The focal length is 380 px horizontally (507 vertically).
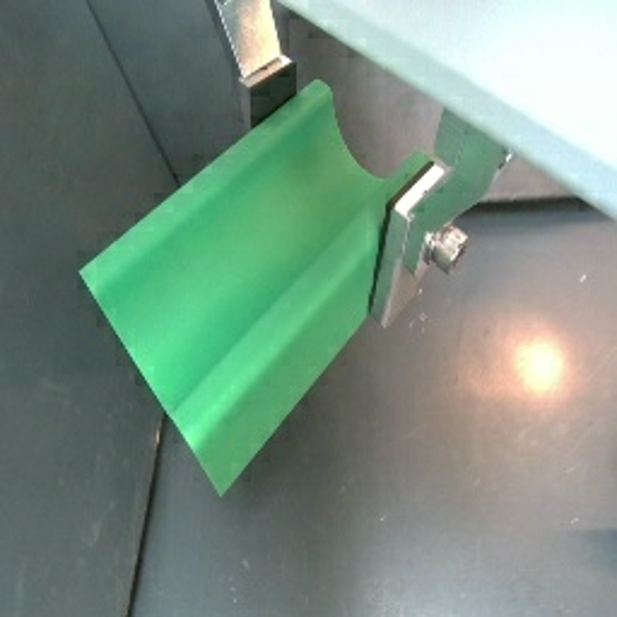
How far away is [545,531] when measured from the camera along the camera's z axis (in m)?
0.153

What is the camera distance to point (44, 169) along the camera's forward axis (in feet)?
0.552

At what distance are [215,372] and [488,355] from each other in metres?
0.140

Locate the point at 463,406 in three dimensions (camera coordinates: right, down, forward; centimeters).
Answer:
(7.7, 3.4, 17.9)

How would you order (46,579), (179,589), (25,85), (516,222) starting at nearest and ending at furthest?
(46,579) → (179,589) → (25,85) → (516,222)

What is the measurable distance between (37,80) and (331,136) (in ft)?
0.466

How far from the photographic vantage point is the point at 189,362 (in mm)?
130

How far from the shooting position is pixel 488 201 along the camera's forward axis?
0.733 feet

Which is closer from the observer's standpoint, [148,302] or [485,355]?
[148,302]

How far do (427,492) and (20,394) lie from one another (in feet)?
0.538

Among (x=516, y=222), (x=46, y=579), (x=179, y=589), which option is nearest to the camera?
(x=46, y=579)

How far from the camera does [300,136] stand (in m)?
0.158

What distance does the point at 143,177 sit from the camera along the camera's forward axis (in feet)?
0.690

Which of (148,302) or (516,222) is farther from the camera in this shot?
(516,222)

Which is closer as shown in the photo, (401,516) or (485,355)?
(401,516)

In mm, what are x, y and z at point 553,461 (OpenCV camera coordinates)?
(111, 50, 165)

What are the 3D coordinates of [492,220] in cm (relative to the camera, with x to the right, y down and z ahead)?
(11.8, -4.2, 23.0)

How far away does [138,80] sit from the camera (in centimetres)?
22.2

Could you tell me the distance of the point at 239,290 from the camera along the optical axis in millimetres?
143

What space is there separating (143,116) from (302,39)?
3.92 inches

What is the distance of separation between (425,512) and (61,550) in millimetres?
141

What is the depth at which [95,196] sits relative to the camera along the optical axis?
0.603 feet

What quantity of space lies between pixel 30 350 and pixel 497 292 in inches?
8.75
